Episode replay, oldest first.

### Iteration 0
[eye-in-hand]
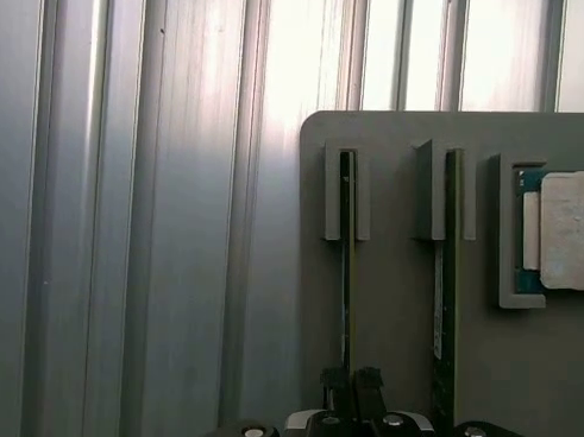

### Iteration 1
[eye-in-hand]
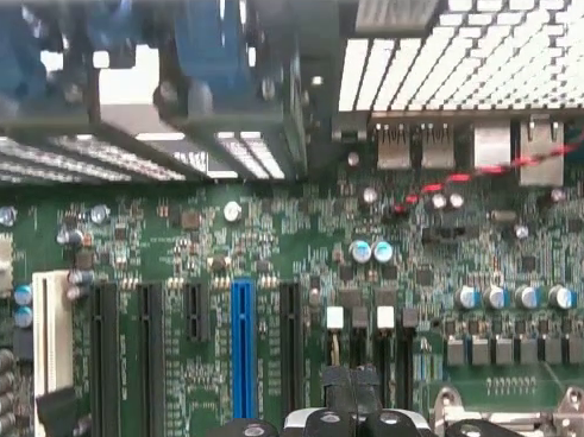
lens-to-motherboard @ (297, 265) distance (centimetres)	20.7
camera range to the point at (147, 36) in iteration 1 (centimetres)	9.7
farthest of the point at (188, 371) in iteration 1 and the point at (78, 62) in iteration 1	point at (188, 371) in iteration 1

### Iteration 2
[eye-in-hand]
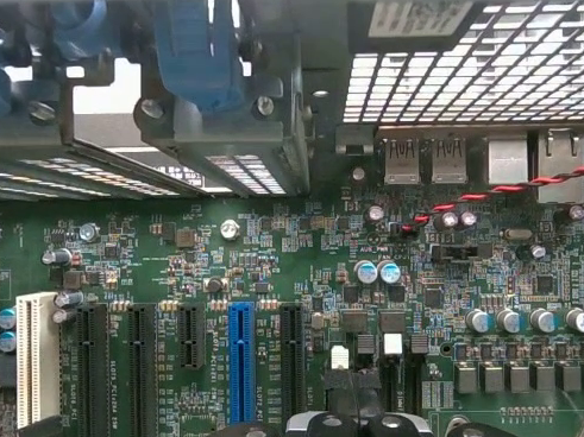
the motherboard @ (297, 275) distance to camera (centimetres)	19.4
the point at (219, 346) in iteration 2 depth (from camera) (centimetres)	19.5
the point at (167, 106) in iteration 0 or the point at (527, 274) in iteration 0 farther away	point at (167, 106) in iteration 0

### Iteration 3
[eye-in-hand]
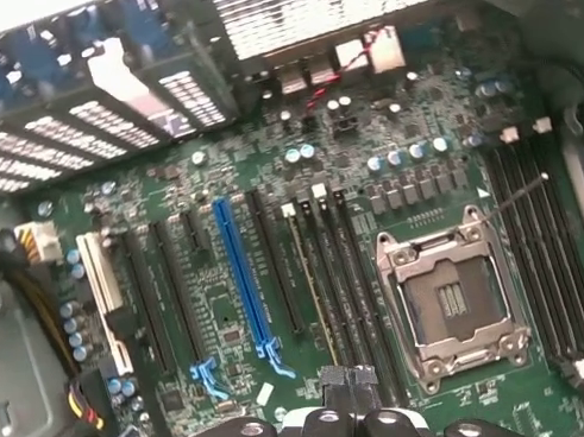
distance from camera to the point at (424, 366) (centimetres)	27.6
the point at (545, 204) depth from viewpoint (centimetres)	27.9
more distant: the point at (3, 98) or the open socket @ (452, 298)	open socket @ (452, 298)

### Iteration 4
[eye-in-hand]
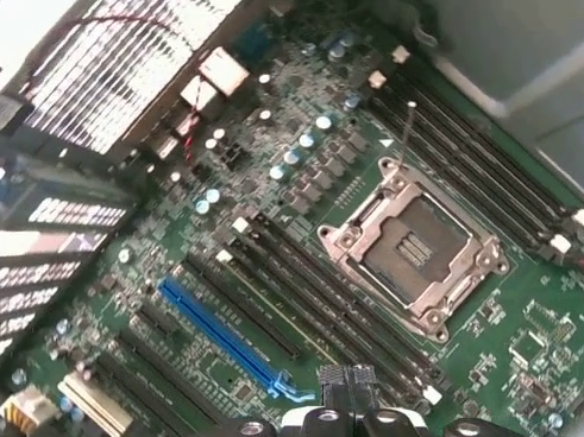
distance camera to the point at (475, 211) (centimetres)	28.3
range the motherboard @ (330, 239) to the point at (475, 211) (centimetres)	9.1
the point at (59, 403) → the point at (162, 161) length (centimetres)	16.5

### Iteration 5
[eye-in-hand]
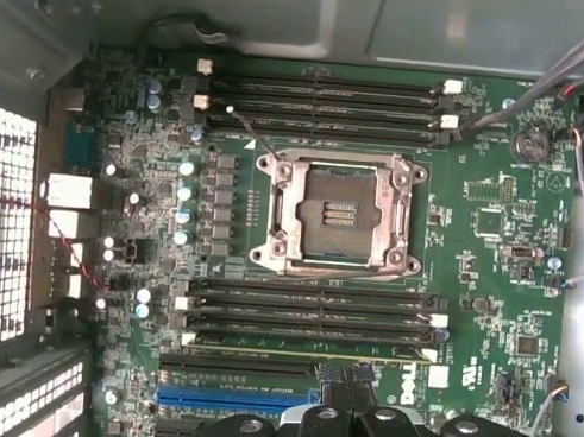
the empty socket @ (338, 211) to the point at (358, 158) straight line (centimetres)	3.4
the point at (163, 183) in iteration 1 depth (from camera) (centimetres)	21.2
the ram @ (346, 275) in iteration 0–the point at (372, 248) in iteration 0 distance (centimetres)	1.7
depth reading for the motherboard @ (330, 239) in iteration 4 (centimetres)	28.5
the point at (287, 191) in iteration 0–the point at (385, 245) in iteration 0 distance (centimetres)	4.4
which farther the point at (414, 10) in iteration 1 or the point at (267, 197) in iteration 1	point at (267, 197) in iteration 1
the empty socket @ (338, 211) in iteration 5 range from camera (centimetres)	28.3
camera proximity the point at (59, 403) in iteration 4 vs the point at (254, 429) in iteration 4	point at (254, 429) in iteration 4
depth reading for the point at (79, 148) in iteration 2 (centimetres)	9.5
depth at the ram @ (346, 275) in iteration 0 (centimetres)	17.1
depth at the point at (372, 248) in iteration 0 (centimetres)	17.9
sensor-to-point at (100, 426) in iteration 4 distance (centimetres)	27.9
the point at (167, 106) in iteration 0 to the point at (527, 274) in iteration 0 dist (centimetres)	15.4
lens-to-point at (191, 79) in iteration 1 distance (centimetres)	8.9
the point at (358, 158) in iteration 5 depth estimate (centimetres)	28.4
